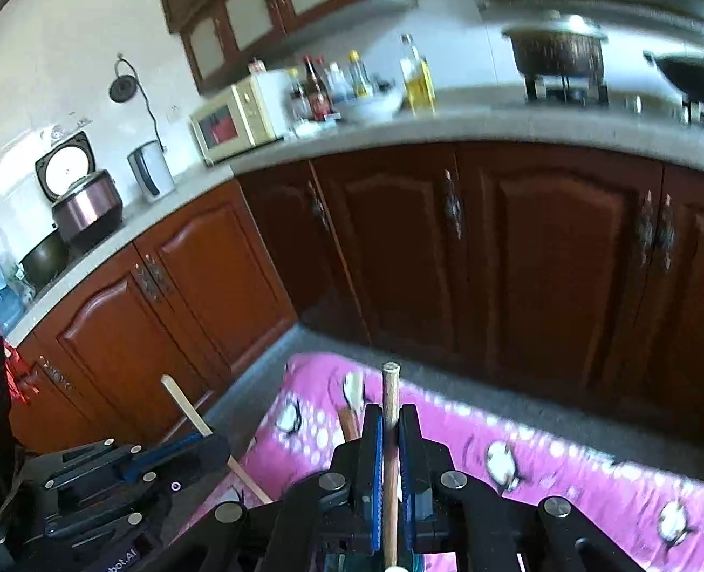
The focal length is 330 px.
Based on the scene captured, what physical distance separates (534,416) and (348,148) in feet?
2.81

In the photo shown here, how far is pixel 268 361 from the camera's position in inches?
52.54

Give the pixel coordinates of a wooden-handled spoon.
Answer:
(390, 466)

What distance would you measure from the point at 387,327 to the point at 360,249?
289 mm

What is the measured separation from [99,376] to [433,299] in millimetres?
1053

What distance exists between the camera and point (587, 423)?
0.68m

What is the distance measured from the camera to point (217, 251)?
3.566 feet

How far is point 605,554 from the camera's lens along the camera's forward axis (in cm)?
3.5

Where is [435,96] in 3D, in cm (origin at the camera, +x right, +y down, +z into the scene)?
(26.4, -66.3, 98.9)

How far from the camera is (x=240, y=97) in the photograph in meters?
1.09

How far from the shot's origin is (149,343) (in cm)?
93.3

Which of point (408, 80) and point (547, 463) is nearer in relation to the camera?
point (547, 463)

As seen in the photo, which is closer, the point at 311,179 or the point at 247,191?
the point at 311,179

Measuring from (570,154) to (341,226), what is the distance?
624 mm

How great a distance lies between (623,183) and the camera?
407 millimetres

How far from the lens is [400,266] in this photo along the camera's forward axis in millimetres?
875

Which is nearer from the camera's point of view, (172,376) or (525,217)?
(525,217)

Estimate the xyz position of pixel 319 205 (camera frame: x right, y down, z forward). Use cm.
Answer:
(-9.5, -22.7, 92.3)
